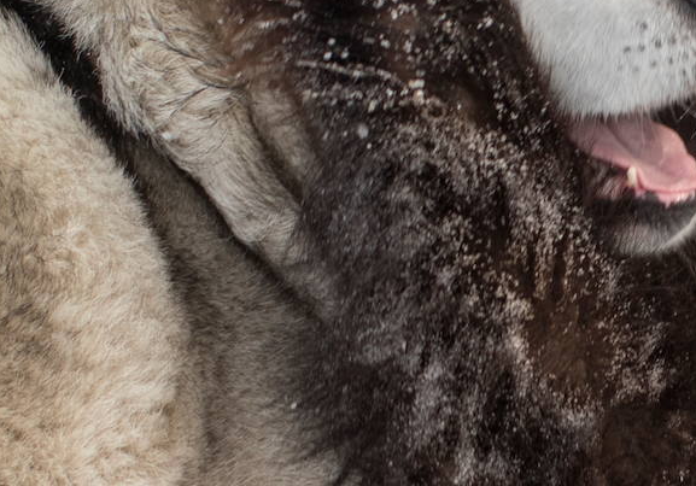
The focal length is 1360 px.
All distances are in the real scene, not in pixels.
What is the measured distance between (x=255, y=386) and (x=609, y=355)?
646 millimetres

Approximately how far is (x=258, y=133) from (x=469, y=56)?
1.47ft

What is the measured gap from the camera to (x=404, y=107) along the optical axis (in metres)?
2.37

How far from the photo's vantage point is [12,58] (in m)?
2.65

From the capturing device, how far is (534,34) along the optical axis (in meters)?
2.57

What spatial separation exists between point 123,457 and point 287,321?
40 centimetres

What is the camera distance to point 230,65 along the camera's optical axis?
2526 millimetres

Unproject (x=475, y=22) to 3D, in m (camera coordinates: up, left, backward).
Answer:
(0.40, -0.23, -2.46)

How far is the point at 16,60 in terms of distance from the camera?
2.65 meters

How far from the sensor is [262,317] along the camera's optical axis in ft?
8.42

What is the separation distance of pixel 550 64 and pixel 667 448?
748 millimetres

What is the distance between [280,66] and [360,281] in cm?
41

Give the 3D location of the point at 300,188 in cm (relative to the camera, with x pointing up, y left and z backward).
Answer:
(10, 9, -258)

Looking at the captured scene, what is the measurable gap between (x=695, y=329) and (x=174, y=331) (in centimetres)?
96

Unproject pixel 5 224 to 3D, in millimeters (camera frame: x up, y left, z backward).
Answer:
(31, 584, -2428)

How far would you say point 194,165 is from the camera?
8.52ft

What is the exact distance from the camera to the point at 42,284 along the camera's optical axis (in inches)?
94.5

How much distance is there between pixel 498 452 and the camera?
2360 millimetres
